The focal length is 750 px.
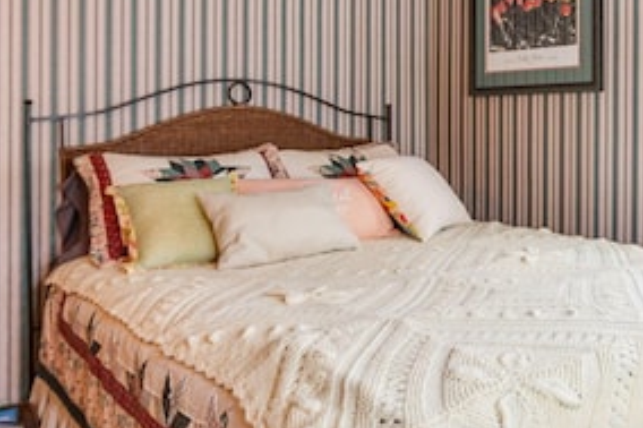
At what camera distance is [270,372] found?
1405mm

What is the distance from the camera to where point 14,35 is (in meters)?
2.70

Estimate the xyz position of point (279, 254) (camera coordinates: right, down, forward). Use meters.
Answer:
(-0.12, 0.12, 2.34)

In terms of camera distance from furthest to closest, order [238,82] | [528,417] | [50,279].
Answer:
[238,82]
[50,279]
[528,417]

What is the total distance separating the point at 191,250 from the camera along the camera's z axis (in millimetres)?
2385

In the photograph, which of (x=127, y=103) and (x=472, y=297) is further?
(x=127, y=103)

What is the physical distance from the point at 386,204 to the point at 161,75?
1002 mm

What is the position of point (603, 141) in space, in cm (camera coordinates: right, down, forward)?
(112, -28, 283)

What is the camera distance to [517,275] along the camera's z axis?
199cm

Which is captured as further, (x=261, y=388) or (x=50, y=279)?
(x=50, y=279)

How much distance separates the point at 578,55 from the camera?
2892 mm

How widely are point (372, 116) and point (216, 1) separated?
0.89 metres

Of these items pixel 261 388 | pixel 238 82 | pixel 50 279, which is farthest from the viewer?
pixel 238 82

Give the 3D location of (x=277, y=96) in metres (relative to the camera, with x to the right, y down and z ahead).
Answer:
(-0.18, -0.51, 3.25)

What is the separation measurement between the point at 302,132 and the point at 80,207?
0.94m

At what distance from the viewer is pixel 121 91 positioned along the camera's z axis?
9.59 ft

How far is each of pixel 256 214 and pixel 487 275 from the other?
763 millimetres

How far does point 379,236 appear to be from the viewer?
2.74m

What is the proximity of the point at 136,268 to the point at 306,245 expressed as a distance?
49 centimetres

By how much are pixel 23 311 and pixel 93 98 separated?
2.53 feet

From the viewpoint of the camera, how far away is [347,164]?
3024 millimetres

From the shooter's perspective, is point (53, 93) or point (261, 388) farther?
point (53, 93)

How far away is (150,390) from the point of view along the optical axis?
1764 millimetres
